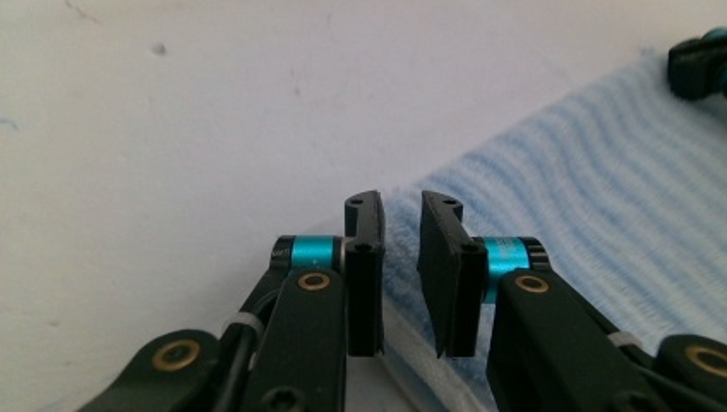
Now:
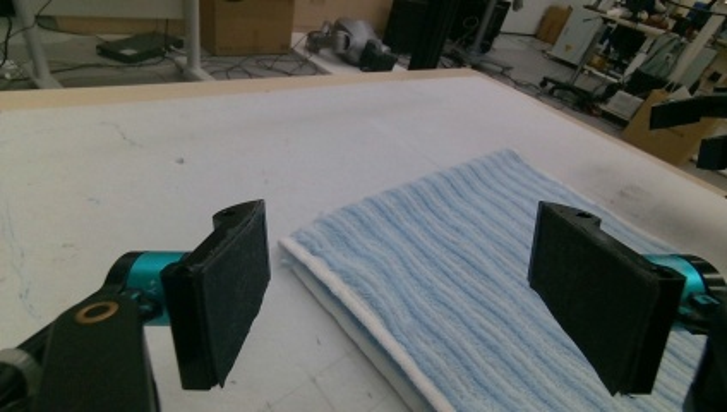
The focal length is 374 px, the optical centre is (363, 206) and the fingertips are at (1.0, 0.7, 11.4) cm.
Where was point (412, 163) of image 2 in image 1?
[517, 65]
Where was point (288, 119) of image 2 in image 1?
out of view
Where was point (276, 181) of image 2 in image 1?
[313, 90]
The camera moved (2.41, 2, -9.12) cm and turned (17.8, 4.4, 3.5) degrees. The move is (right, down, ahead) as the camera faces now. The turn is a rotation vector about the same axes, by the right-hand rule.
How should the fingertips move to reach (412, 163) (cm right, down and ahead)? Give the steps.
In image 1: (517, 65)
Lens distortion: small
With the camera's turn undone = (517, 65) rotated by (-17.8, -4.4, -3.5) degrees = (471, 182)
Disparity in x = 471 - 412 = 59 px
Pixels from centre = 471 - 363 = 108 px
Depth = (focal length · move right - pixels from centre · move ahead) / disparity = (374 · 2.41 - 108 · (-9.12)) / 59 = (901.34 - (-984.96)) / 59 = 1886.3 / 59 = 32.0 cm
Right of the camera = (x - centre x) · depth / focal length = (412 - 363) · 32.0 / 374 = 4.2 cm
Down from the camera = (y - centre y) · depth / focal length = (163 - 206) · 32.0 / 374 = -3.7 cm
From the fingertips = (right, down, depth) - fingertips = (4.2, -3.7, 32.0) - (1.0, 0.7, 11.4) = (3.2, -4.4, 20.6) cm
Between the fingers? no
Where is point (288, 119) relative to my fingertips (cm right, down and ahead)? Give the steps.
In image 1: out of view, so can't triangulate
Depth ≈ 33.4 cm
Right of the camera = (x - centre x) · depth / focal length = (288 - 363) · 33.4 / 374 = -6.7 cm
Down from the camera = (y - centre y) · depth / focal length = (119 - 206) · 33.4 / 374 = -7.8 cm
From the fingertips = (right, down, depth) - fingertips = (-6.7, -7.8, 33.4) - (1.0, 0.7, 11.4) = (-7.7, -8.5, 22.0) cm
Between the fingers? no
